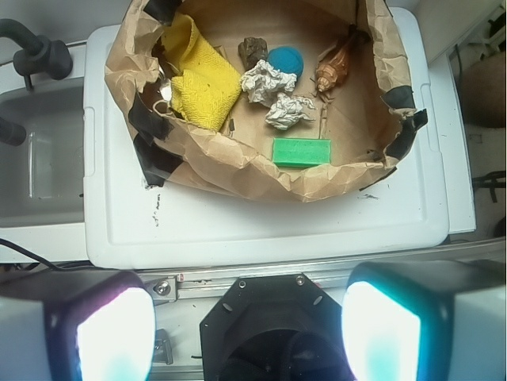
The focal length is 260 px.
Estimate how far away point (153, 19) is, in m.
0.207
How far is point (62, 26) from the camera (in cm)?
30.4
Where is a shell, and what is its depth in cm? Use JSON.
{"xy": [333, 71], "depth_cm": 26.7}
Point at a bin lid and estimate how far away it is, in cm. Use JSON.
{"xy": [261, 218], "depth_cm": 29.0}
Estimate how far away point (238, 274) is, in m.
0.287
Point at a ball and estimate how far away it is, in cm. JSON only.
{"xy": [285, 60], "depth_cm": 25.9}
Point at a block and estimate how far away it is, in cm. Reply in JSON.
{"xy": [301, 153], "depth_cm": 27.5}
